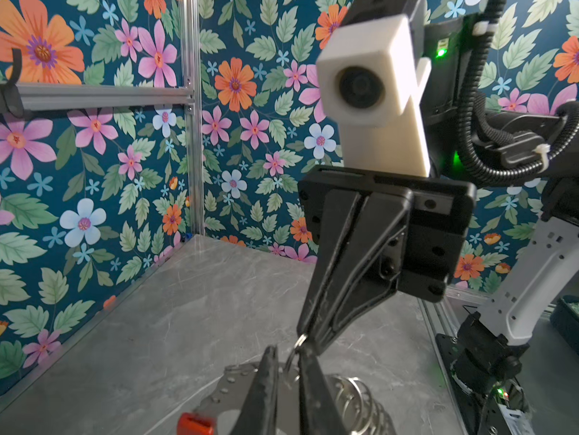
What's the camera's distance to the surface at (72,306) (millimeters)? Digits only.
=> 473
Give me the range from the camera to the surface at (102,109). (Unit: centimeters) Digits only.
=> 46.4
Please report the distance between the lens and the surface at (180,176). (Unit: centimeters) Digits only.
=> 72.9
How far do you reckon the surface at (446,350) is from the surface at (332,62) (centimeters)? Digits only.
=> 64.1
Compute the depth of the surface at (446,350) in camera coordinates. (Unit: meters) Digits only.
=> 0.534
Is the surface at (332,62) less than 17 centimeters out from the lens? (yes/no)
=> yes
